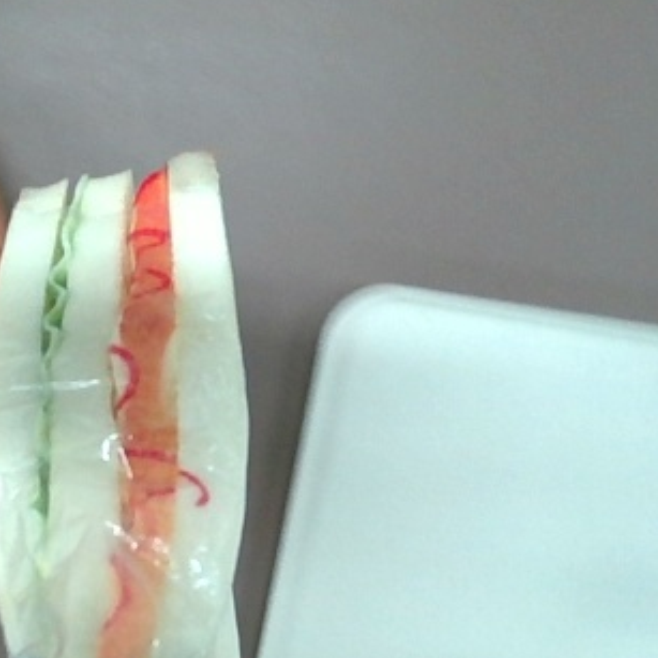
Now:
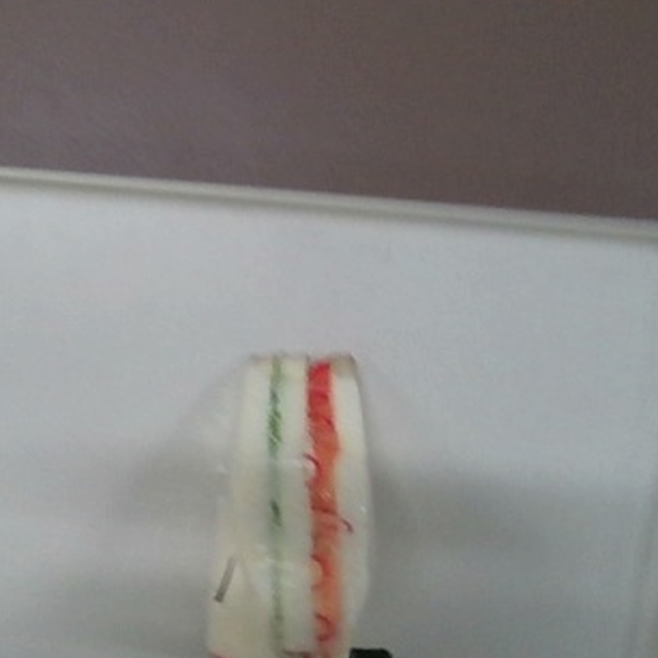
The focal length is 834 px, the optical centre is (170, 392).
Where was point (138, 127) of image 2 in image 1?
[565, 266]
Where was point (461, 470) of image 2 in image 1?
out of view
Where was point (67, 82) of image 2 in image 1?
[512, 222]
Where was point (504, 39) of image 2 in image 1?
out of view
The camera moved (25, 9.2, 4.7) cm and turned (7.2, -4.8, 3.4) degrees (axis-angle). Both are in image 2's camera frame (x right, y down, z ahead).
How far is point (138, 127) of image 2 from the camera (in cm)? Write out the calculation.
Match in image 1: (565, 266)
Lens distortion: small
Without the rotation = (565, 266) rotated by (-7.2, 4.8, -3.4) degrees = (643, 343)
Parallax in x = 643 - 138 = 505 px
Pixels from centre = 643 - 170 = 473 px
Depth = (focal length * move right - pixels from centre * move ahead) / parallax = (834 * 25 - 473 * 4.7) / 505 = (20850 - 2223.1) / 505 = 18626.9 / 505 = 36.9 cm
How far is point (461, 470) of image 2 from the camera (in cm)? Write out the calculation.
Match in image 1: out of view, so can't triangulate
Estimated depth ≈ 37.4 cm
